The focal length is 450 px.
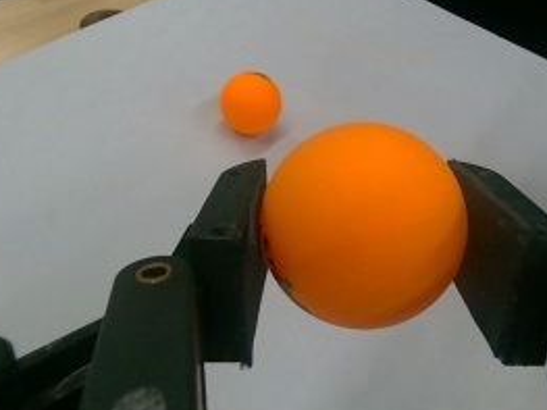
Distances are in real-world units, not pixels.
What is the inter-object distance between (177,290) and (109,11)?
0.411 meters

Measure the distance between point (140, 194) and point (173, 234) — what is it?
34 millimetres

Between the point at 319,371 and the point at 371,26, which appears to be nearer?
the point at 319,371

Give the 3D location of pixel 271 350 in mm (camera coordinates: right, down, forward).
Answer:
(-1, 71, 224)

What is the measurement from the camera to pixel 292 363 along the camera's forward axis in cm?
22.1

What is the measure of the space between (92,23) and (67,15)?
2.4 cm

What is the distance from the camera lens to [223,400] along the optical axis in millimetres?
209

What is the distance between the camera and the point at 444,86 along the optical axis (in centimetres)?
36.6

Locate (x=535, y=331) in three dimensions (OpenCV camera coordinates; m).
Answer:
(0.045, 0.022, 0.074)

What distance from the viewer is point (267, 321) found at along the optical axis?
233 mm

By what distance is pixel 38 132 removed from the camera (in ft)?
0.953

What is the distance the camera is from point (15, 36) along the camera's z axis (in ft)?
1.236

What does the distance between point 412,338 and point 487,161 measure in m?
0.157

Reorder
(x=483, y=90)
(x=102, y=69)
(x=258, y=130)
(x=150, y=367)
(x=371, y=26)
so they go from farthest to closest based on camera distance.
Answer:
(x=371, y=26)
(x=483, y=90)
(x=102, y=69)
(x=258, y=130)
(x=150, y=367)

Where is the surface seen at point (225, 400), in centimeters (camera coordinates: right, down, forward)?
(-2.1, 8.8, 20.9)

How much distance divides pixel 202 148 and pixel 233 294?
0.229 meters

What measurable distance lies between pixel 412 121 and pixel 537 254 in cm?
28.3

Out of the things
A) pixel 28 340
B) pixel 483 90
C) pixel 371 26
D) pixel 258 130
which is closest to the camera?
pixel 28 340

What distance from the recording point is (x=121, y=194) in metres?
0.270

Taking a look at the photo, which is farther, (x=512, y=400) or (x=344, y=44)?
(x=344, y=44)

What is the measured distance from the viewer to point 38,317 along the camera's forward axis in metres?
0.224

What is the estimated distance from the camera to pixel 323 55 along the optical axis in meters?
0.372

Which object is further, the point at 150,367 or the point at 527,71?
the point at 527,71
